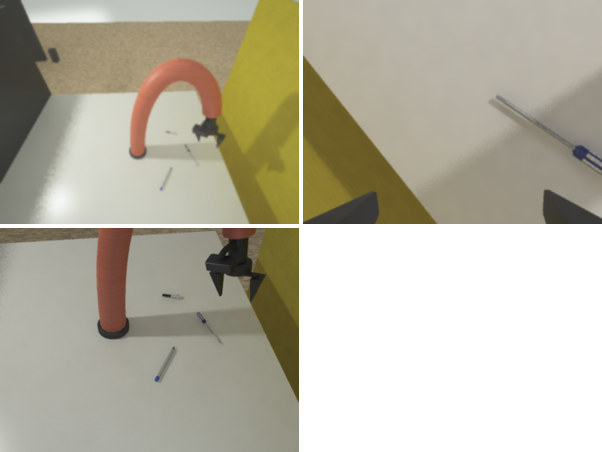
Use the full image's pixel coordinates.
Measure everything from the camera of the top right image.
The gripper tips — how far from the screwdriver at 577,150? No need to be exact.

Around 14 cm.

